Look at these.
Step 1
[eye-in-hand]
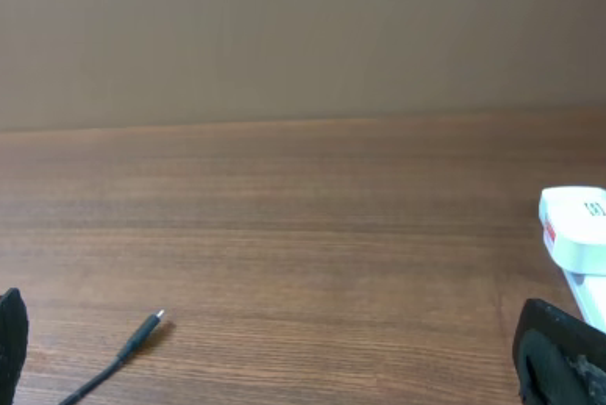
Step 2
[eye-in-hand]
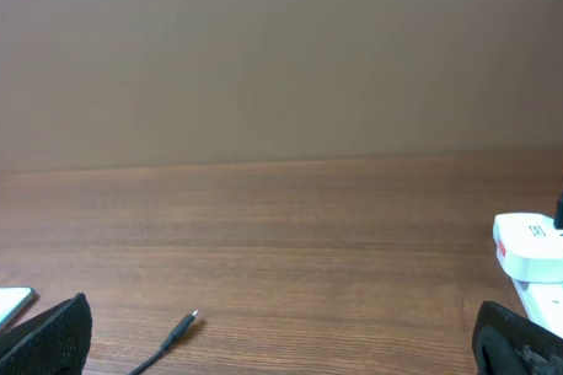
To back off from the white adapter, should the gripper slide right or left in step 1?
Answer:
left
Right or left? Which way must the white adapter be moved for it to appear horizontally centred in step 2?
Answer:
left
